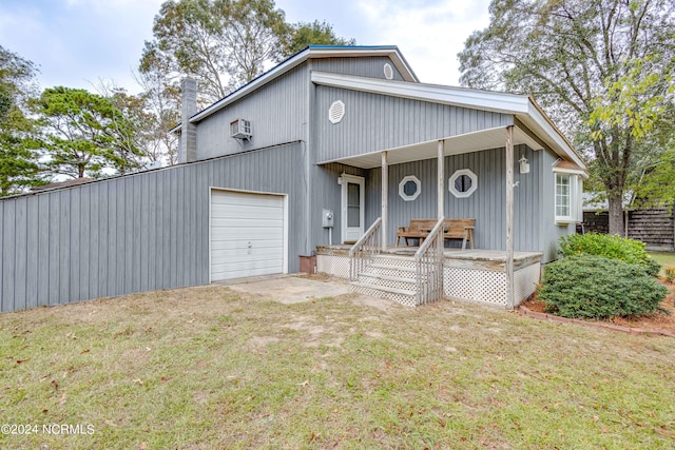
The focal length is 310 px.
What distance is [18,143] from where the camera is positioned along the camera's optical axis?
14.0 m

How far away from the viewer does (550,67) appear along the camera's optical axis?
12.8 m

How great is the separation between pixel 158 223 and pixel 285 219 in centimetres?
286

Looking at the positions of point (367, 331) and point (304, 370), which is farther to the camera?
point (367, 331)

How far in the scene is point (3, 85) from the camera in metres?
10.4

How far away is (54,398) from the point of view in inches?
87.0

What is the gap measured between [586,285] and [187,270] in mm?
6664

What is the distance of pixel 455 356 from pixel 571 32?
15.0 m

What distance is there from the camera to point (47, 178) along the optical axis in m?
15.0

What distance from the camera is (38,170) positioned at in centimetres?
1463

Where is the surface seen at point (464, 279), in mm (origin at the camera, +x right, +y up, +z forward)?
(2206, -952, 5332)

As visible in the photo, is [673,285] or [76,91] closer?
[673,285]

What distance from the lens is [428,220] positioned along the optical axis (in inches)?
302

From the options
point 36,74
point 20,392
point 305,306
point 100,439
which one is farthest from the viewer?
point 36,74

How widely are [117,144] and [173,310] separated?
625 inches

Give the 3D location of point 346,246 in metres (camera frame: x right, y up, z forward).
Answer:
(0.23, -0.54, 7.90)

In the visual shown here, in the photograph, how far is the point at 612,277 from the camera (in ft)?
13.9

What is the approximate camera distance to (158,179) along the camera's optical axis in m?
5.53

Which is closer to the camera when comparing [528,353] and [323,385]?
[323,385]

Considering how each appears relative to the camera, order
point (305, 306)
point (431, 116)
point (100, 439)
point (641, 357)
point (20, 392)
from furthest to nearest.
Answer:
point (431, 116) → point (305, 306) → point (641, 357) → point (20, 392) → point (100, 439)

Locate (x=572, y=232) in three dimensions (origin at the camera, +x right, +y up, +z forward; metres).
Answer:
(6.60, -0.21, 8.63)

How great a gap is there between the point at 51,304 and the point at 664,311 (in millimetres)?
8918

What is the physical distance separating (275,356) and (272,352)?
0.35 ft
